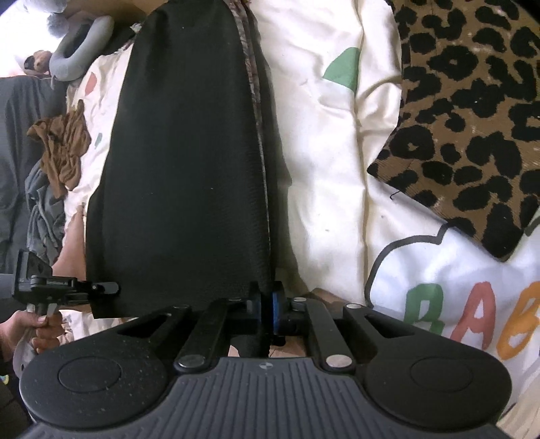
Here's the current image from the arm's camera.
* **pixel (282, 219) vs pixel (455, 246) nearer camera:** Pixel (455, 246).
* **pixel (123, 405) z distance from camera:** 3.8 cm.
* **pixel (378, 83) z distance from camera:** 13.6 cm.
* **how much farther pixel (218, 47) is than pixel (236, 274):** 2.6 cm.
* **distance from camera to pixel (435, 74):** 10.0 cm.
* **Euclidean distance pixel (378, 83) to pixel (123, 405):** 20.0 cm.
